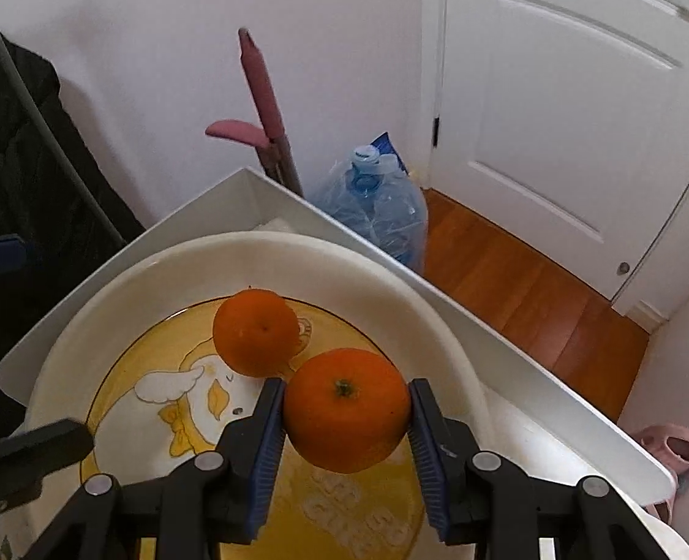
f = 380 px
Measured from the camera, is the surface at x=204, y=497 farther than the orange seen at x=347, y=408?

no

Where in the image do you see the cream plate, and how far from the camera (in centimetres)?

x=441, y=343, 13.1 centimeters

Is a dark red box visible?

no

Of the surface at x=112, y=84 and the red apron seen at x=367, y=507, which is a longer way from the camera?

The camera can't see the red apron from here.

